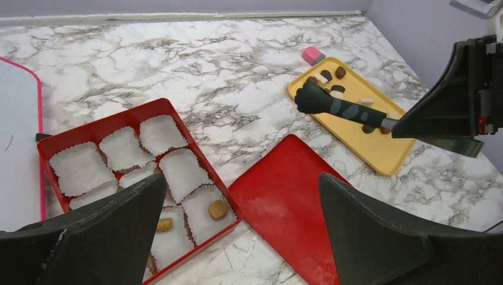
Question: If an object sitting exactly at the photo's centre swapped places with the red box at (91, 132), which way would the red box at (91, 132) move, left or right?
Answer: right

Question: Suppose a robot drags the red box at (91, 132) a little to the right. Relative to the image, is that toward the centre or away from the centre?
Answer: toward the centre

